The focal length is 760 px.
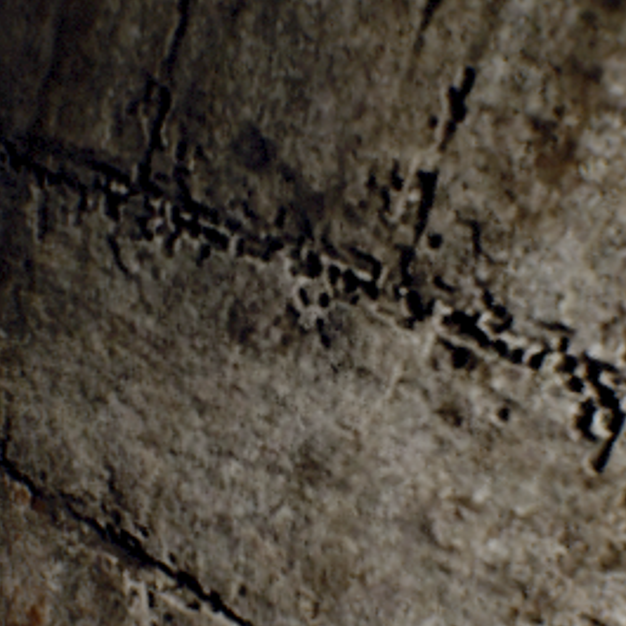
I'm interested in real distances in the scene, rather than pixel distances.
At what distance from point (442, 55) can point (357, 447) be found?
314 millimetres

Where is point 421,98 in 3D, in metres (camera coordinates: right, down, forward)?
(0.08, -0.16, 0.60)

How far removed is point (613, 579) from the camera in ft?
1.79

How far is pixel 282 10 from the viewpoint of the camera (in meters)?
0.65

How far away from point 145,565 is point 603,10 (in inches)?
24.5

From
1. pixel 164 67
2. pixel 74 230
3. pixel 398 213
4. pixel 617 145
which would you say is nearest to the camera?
pixel 617 145

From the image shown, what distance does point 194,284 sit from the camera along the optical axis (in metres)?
0.70

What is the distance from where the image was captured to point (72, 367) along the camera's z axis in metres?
0.78

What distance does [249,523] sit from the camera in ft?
2.25

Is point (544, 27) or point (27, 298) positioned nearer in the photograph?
point (544, 27)

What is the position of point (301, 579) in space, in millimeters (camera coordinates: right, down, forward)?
(-12, 243, 663)

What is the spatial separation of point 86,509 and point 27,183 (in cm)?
35

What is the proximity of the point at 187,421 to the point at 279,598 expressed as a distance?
7.3 inches

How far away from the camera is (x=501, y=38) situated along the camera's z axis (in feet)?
1.86

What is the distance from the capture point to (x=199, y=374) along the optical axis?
70 cm

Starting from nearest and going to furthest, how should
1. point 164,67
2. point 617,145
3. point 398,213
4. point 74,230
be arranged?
point 617,145
point 398,213
point 164,67
point 74,230

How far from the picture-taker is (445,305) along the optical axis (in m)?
0.60

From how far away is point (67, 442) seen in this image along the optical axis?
30.9 inches

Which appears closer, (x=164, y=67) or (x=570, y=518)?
(x=570, y=518)

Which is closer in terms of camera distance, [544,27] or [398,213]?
[544,27]

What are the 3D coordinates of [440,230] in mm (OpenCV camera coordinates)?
(97, -61, 599)

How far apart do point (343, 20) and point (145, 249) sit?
27cm

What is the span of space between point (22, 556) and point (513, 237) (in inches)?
24.9
